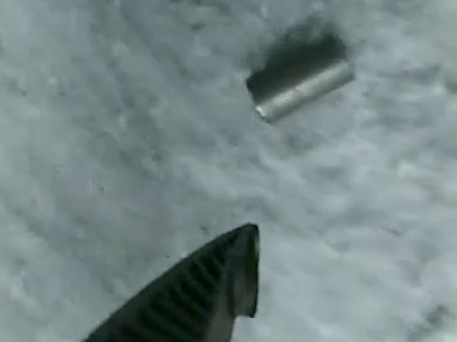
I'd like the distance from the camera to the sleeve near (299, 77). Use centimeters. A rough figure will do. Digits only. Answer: 19
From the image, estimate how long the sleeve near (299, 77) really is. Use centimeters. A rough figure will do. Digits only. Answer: 4
